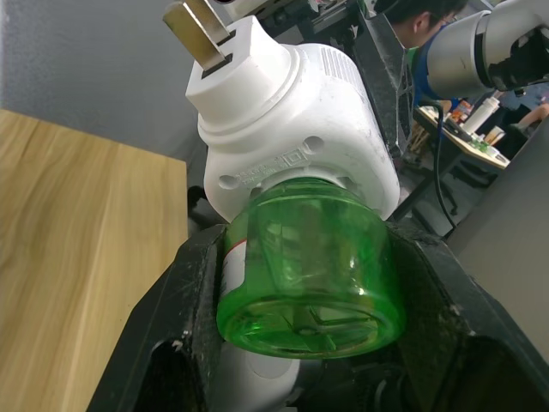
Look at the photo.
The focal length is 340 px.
From the camera, how far is the translucent green bottle at pixel [304, 274]?
[A] 129 mm
[B] 35 mm
[C] 67 mm
C
What depth would a depth sensor at the camera report for the surface at [173, 300]?
[A] 62 mm
[B] 15 mm
[C] 31 mm
[D] 7 mm
A
Depth check: which is nearer the camera, the surface at [58, 215] or the surface at [340, 267]?
[A] the surface at [340, 267]
[B] the surface at [58, 215]
A
